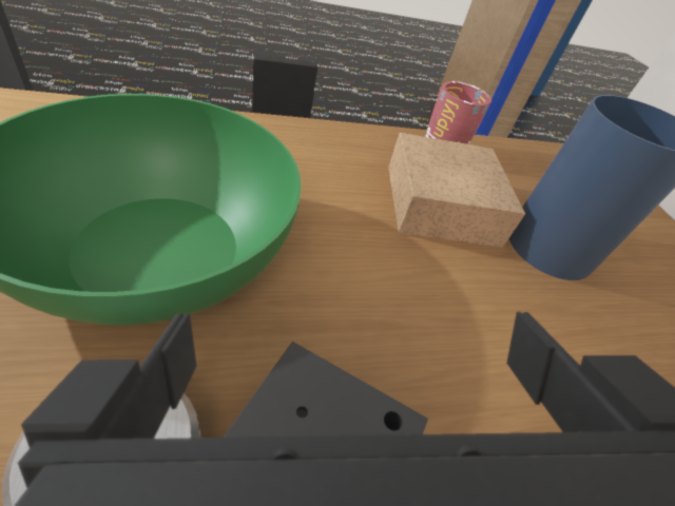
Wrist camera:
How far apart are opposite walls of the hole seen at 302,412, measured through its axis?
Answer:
Approximately 6 mm
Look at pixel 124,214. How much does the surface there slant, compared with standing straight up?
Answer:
Approximately 90 deg
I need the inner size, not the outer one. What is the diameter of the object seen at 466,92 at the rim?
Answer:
Approximately 52 mm
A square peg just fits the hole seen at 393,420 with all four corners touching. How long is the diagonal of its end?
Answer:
Approximately 10 mm
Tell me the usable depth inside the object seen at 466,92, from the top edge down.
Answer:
Approximately 77 mm
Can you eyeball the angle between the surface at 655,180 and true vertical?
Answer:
Approximately 0 deg
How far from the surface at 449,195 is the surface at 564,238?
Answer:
Approximately 112 mm
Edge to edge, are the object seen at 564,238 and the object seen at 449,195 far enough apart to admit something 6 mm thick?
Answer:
Yes
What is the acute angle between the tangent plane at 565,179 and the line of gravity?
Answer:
Approximately 0 deg
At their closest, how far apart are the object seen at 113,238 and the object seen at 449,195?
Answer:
Approximately 114 mm
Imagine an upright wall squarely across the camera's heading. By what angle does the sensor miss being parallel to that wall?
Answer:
Approximately 45 deg
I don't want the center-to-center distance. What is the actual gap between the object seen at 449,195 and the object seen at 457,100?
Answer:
Approximately 29 mm
